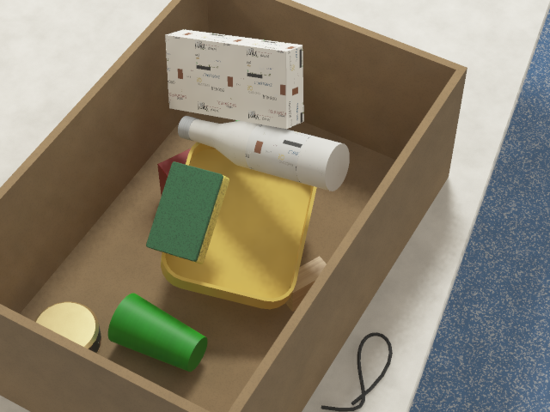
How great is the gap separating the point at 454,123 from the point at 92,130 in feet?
1.570

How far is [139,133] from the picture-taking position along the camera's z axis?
1.701 m

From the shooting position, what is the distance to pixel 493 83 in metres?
1.858

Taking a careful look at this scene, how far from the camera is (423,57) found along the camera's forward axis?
1.584 m

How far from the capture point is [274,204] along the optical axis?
5.270 feet

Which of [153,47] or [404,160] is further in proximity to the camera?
[153,47]

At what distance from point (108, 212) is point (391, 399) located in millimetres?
478

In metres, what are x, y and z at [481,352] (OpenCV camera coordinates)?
(0.415, 0.294, 2.454)

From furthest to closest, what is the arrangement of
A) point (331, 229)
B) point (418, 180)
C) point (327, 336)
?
1. point (331, 229)
2. point (418, 180)
3. point (327, 336)

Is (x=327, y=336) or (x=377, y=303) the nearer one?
(x=327, y=336)

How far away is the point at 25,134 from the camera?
1.795 meters

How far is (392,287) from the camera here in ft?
5.329

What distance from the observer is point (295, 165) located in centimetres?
148.7

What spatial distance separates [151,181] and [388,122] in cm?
34.5

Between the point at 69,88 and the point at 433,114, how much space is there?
61.2 centimetres

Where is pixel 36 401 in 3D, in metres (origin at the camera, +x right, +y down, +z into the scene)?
(-0.287, 0.236, 1.472)

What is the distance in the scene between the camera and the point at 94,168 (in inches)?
63.88
